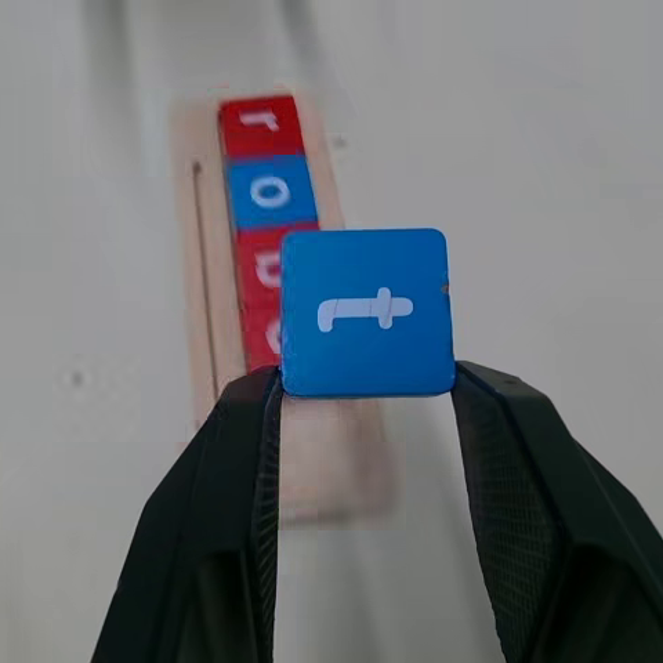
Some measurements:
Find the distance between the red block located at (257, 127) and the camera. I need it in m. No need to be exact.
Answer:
Approximately 0.22 m.
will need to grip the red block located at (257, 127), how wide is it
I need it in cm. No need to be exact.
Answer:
It measures about 3 cm.
